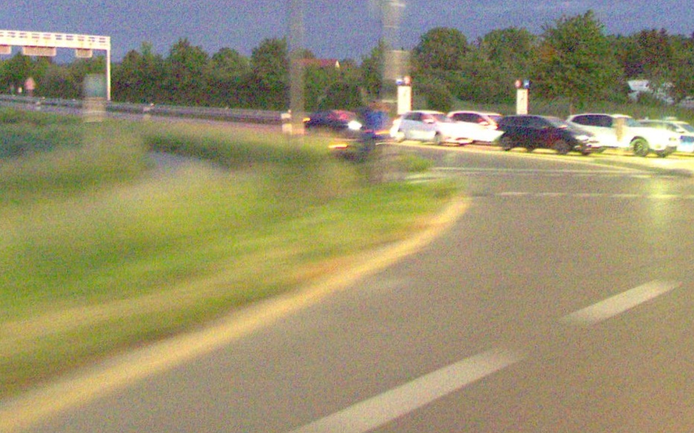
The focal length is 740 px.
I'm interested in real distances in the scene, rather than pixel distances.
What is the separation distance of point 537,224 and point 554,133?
20214 millimetres

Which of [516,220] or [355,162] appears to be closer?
[516,220]

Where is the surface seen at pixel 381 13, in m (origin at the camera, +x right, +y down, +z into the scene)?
(0.77, -4.34, 16.37)

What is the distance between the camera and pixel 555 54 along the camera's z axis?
62603 millimetres

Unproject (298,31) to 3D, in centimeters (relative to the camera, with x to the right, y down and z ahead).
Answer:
(-137, -502, 2054)

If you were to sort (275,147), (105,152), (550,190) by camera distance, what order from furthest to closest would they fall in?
(275,147), (105,152), (550,190)

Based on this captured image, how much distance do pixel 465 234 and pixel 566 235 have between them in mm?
1200

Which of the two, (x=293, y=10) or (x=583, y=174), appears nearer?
(x=583, y=174)

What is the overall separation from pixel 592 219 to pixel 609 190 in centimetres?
447

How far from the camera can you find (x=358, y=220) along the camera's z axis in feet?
28.5

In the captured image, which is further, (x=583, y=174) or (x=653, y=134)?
(x=653, y=134)

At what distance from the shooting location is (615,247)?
8731 mm

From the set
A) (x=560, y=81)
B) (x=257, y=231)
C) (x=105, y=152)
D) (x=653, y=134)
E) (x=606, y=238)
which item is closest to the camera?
(x=257, y=231)

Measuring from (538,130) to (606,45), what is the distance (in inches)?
1411

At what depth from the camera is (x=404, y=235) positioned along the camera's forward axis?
8407 millimetres

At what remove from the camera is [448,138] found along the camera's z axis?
33.8m

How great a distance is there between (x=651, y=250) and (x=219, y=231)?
15.6 feet

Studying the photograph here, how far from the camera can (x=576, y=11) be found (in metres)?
62.2

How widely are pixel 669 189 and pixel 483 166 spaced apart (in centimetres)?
564

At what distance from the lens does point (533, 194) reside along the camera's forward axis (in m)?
14.1

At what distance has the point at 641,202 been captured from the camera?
13389 millimetres

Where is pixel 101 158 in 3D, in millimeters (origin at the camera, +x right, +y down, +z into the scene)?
(-6258, -1401, 18419)

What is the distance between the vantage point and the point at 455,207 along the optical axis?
11313mm
